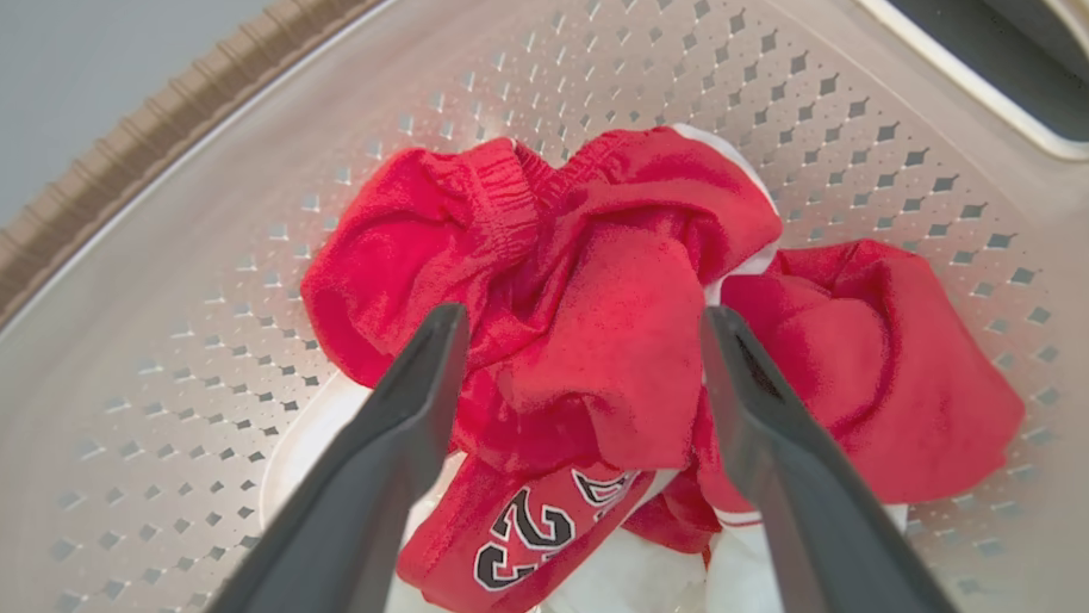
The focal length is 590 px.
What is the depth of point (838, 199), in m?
0.234
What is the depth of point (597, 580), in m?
0.250
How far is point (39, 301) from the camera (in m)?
0.116
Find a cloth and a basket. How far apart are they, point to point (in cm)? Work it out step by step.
Cloth: pixel (580, 252), depth ≈ 18.4 cm
Basket: pixel (98, 407), depth ≈ 13.9 cm
Difference in the image plane ≈ 12.6 cm
Depth difference = 18.4 - 13.9 = 4.5 cm
Distance = √(difference in the image plane² + depth difference²) = √(12.6² + 4.5²) = 13.4 cm
